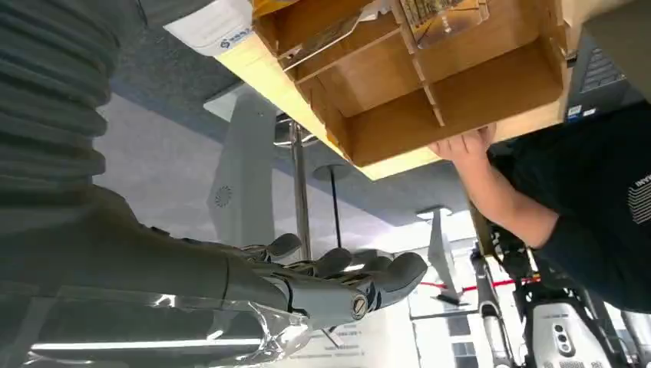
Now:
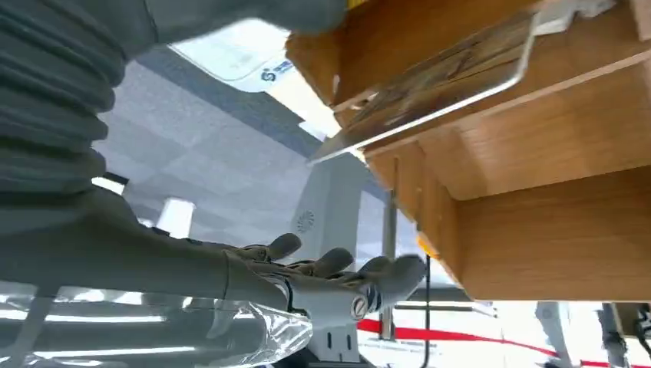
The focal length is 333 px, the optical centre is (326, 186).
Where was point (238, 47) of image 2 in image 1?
[208, 25]
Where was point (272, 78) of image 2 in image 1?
[227, 46]
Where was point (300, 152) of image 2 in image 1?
[206, 135]
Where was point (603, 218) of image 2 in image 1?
[413, 111]
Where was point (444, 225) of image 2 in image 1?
[340, 129]
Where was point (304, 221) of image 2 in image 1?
[222, 196]
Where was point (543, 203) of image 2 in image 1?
[388, 110]
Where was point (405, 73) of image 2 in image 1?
[313, 37]
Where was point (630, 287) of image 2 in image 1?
[422, 139]
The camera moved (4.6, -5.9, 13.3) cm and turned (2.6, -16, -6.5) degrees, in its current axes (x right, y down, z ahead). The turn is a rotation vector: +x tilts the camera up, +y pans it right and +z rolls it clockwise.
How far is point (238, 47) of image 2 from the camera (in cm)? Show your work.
Match in image 1: (208, 25)
Lens distortion: small
With the camera's turn undone = (208, 25) rotated by (-2.6, 16, 6.5) degrees = (323, 44)
Shift in x = 323 − 238 = 85 px
Pixels from centre = 323 − 326 = -3 px
Depth = (focal length × move right − pixels from centre × move ahead) / shift = (333 × 4.6 − (-3) × 13.3) / 85 = (1531.8 − (-39.9)) / 85 = 1571.7 / 85 = 18.5 cm
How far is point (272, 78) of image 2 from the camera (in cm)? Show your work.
Match in image 1: (227, 46)
Lens distortion: small
With the camera's turn undone = (227, 46) rotated by (-2.6, 16, 6.5) degrees = (338, 63)
Shift in x = 338 − 272 = 66 px
Pixels from centre = 338 − 326 = 12 px
Depth = (focal length × move right − pixels from centre × move ahead) / shift = (333 × 4.6 − 12 × 13.3) / 66 = (1531.8 − 159.6) / 66 = 1372.2 / 66 = 20.8 cm
